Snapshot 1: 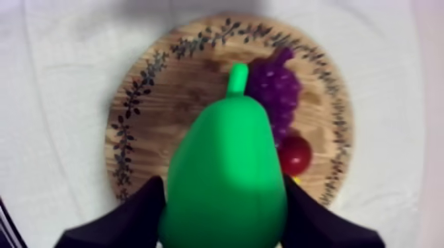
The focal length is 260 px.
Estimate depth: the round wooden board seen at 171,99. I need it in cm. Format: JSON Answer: {"value_cm": 26.1}
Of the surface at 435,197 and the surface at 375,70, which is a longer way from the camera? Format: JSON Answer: {"value": "surface at 435,197"}
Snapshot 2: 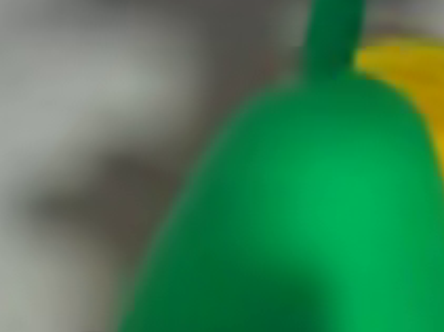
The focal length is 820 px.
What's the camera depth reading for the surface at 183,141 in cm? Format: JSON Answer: {"value_cm": 35.3}
